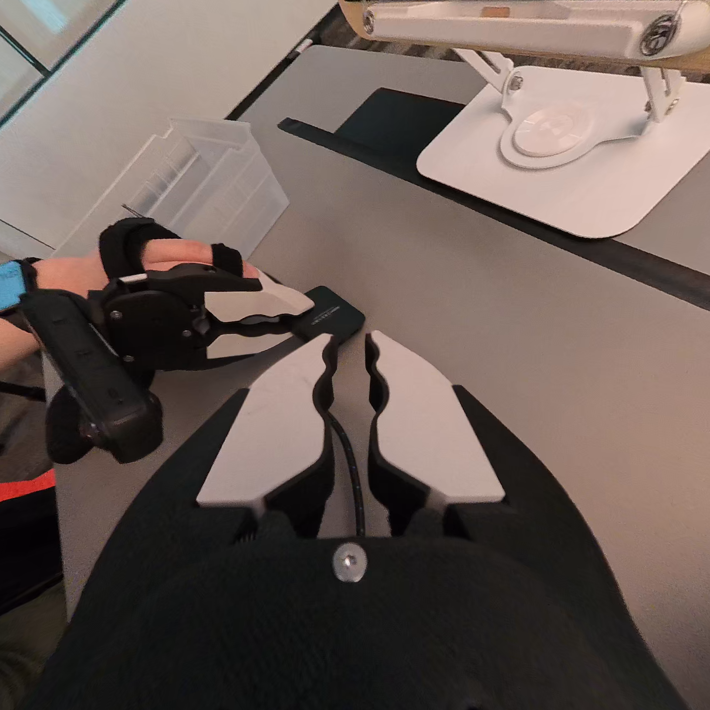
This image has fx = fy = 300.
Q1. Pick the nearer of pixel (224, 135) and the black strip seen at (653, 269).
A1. The black strip seen at (653, 269) sits closer.

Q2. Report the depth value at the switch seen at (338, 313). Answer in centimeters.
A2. Around 28.0cm.

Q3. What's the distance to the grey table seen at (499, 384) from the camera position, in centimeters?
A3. The camera is 22.8cm from the grey table seen at (499, 384).

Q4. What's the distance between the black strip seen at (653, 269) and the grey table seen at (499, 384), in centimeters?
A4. Approximately 13.7cm.

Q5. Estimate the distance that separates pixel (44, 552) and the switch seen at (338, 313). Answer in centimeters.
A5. Just about 73.2cm.

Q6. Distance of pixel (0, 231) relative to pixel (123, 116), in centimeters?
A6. Close to 105.8cm.

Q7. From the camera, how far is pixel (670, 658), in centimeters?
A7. That's 15.1cm.

